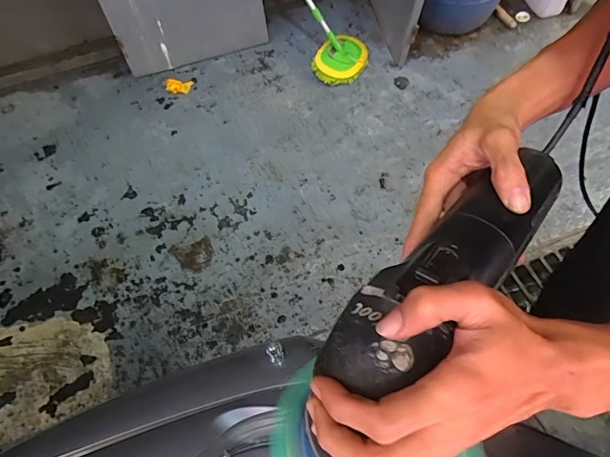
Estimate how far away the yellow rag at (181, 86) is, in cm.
160.5
